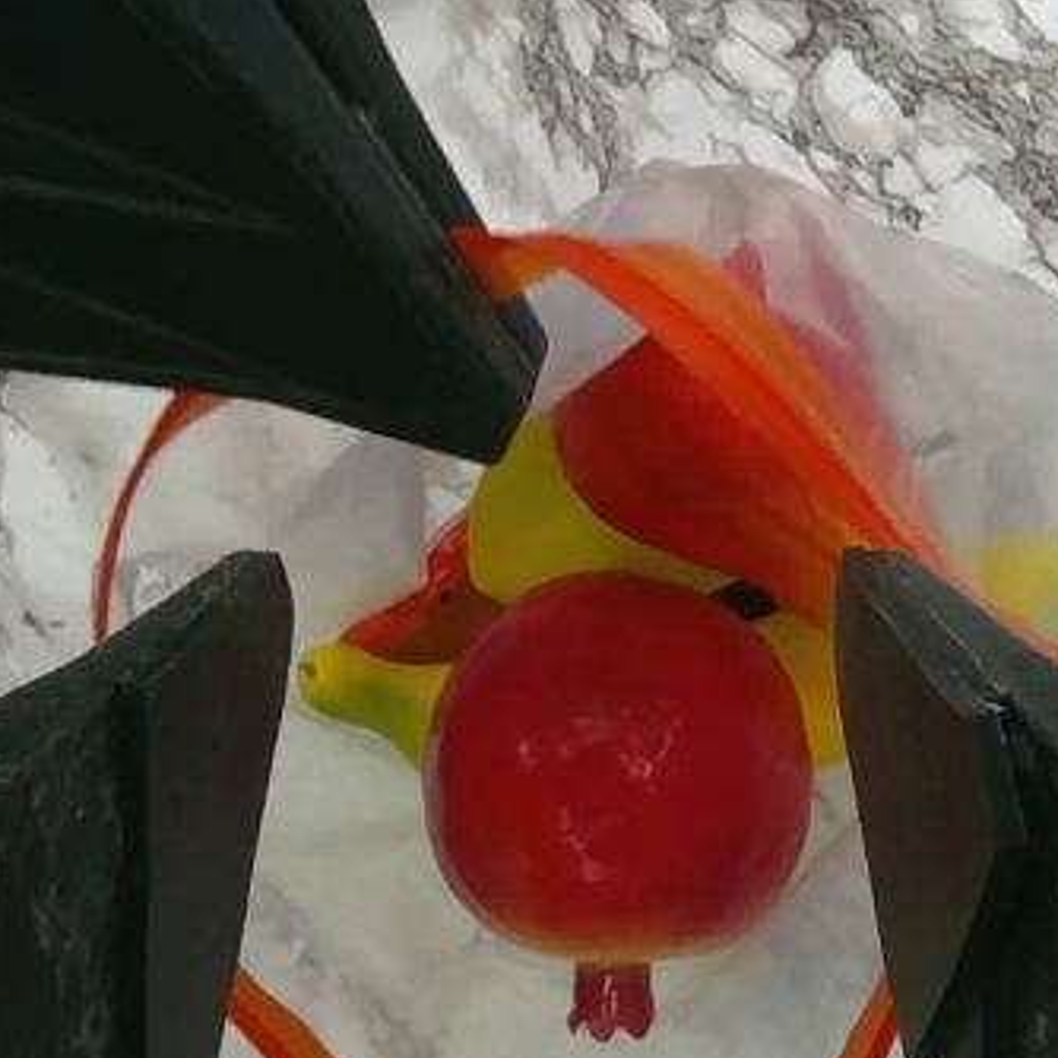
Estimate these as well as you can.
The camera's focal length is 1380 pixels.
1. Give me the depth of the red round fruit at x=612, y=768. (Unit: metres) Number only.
0.239
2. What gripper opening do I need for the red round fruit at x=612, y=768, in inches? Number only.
2.8
